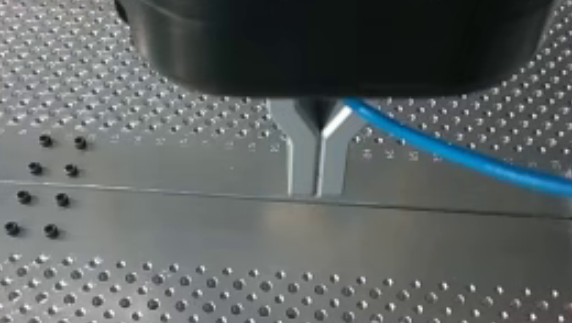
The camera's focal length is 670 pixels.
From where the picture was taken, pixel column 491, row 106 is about 61.9 centimeters away.
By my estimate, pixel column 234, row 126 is 59.3 centimeters from the camera.
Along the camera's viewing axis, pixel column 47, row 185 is 54.1 centimeters out.
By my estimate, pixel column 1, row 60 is 63.3 centimeters from the camera.
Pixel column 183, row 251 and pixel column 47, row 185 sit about 13.1 centimeters from each other.
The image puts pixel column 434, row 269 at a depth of 50.9 centimeters.
